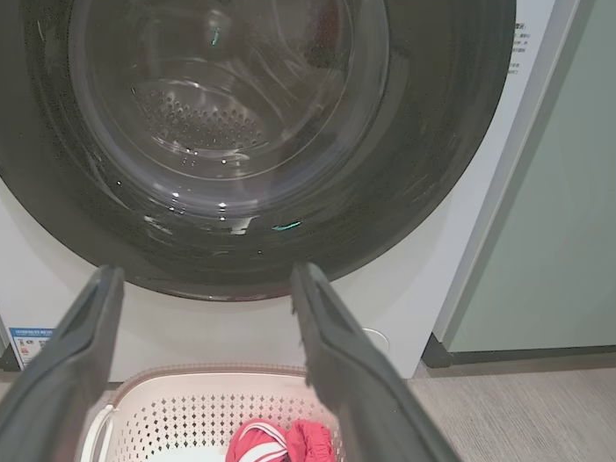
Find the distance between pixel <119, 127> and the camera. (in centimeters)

43.2

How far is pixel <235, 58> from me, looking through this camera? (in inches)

16.7

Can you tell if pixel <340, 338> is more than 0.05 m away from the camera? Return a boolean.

True

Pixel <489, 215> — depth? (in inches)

22.9

